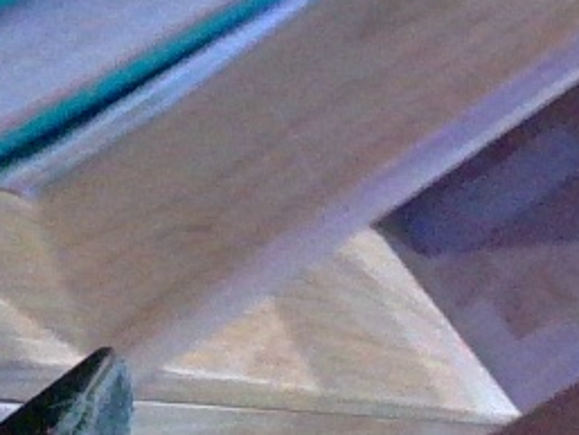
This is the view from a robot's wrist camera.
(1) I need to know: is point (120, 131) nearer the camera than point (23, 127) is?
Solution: no
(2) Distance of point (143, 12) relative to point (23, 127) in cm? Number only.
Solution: 4.1
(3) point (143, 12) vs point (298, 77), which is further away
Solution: point (298, 77)
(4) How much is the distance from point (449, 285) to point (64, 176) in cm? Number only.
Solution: 59.1
